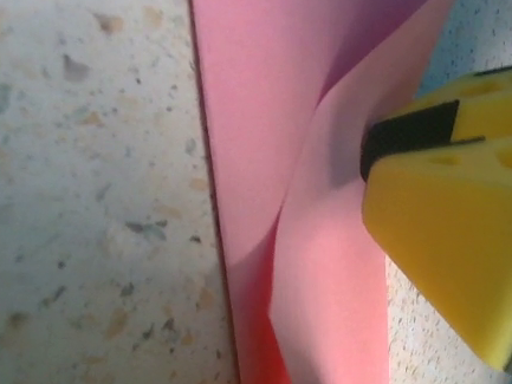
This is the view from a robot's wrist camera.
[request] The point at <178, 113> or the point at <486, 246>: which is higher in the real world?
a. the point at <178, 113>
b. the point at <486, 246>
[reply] b
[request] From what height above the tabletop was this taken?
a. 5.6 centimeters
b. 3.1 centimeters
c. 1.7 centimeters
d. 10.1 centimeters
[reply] a
